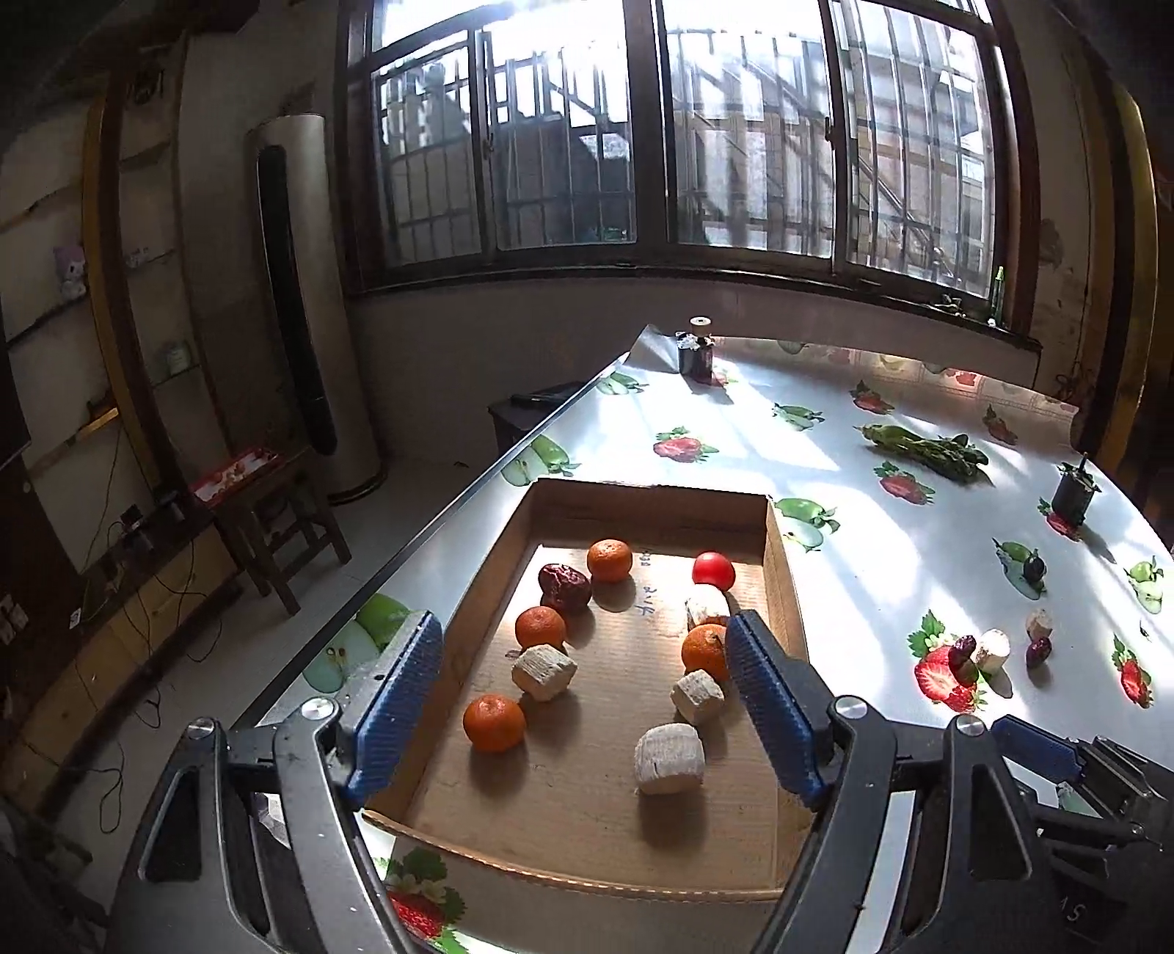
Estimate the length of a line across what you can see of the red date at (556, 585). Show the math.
True size ≈ 4.0 cm
Opposite edges: (538, 576), (589, 603)
Apparent size = sqrt((589 - 538)^2 + (603 - 576)^2) = 58 px
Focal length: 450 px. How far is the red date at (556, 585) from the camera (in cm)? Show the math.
Depth = focal length * true size / apparent size = 450 * 4.0 / 58 = 31.0 cm
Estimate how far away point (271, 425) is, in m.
1.551
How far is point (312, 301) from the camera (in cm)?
141.6
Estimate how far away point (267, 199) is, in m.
1.098
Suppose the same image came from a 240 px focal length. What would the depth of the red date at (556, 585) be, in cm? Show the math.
Depth = focal length * true size / apparent size = 240 * 4.0 / 58 = 16.6 cm
